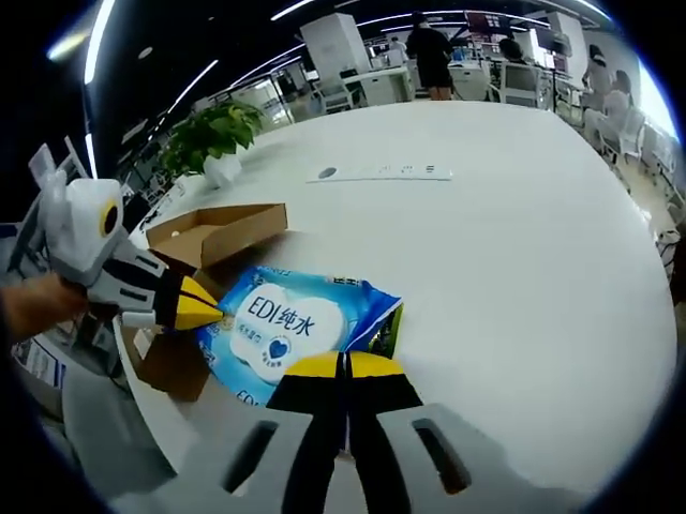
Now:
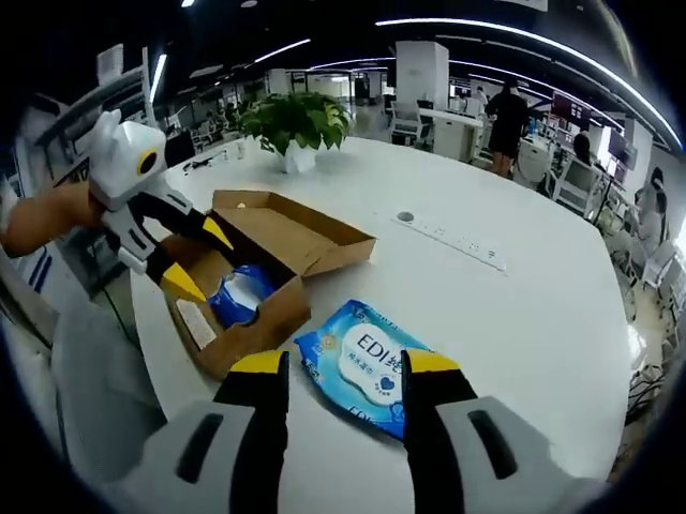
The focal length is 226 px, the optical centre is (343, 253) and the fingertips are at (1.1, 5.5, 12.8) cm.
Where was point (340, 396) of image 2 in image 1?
[231, 379]
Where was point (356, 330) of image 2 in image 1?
[250, 297]
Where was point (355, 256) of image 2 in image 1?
[265, 229]
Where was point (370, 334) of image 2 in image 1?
[262, 295]
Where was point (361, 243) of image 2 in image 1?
[259, 213]
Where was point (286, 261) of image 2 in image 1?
[193, 263]
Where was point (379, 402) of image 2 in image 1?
[267, 378]
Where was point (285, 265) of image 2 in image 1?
[193, 266]
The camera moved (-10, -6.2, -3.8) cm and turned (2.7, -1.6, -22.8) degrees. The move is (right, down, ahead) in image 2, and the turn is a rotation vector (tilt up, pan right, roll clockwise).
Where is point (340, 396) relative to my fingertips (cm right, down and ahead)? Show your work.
In image 1: (231, 379)
Lens distortion: too large to triangulate
Depth by eye ≈ 19.9 cm
Right of the camera ≈ -0.4 cm
Down from the camera ≈ 14.8 cm
From the fingertips = (right, down, depth) − fingertips = (-0.4, 14.8, 19.9) − (1.1, 5.5, 12.8) = (-1.5, 9.3, 7.1) cm
Would the fingertips close on that exact spot? no
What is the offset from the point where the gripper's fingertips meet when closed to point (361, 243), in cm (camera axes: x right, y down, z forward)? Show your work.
In image 1: (259, 213)
Lens distortion: small
Without the rotation = (259, 213) rotated by (-2.7, 1.6, 22.8) degrees = (286, 196)
Shift in x = 286 − 361 = -75 px
Pixels from centre = 286 − 343 = -57 px
Depth = (focal length × move right − pixels from centre × move ahead) / shift = (226 × (-10) − (-57) × (-3.8)) / (-75) = (-2260 − 216.6) / (-75) = -2476.6 / (-75) = 33.0 cm
Right of the camera = (x − centre x) × depth / focal length = (361 − 343) × 33.0 / 226 = 2.6 cm
Down from the camera = (y − centre y) × depth / focal length = (243 − 253) × 33.0 / 226 = -1.5 cm
From the fingertips = (right, down, depth) − fingertips = (2.6, -1.5, 33.0) − (1.1, 5.5, 12.8) = (1.5, -7.0, 20.2) cm
Would the fingertips close on that exact spot? no
